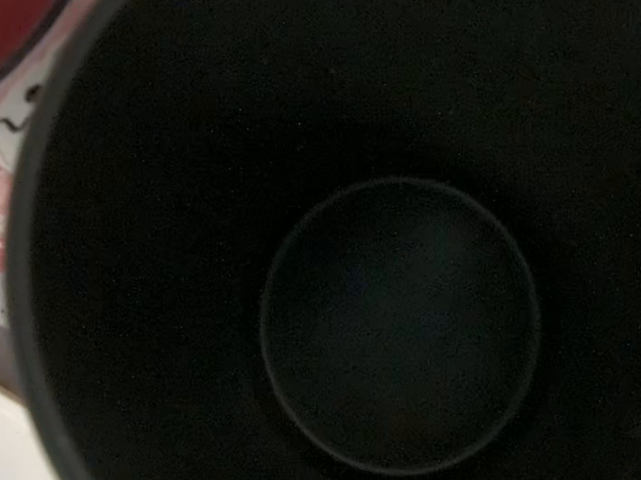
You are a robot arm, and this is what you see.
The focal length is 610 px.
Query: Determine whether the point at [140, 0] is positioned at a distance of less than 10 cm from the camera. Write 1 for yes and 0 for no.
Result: 1
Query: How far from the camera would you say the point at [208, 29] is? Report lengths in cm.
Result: Around 8.5 cm.
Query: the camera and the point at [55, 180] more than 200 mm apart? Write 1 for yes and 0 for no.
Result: 0
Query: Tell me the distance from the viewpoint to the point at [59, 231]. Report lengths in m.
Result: It's about 0.073 m away.
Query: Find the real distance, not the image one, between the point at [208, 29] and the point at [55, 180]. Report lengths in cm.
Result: The distance is about 2.9 cm.
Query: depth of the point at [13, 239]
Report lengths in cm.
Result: About 6.7 cm.
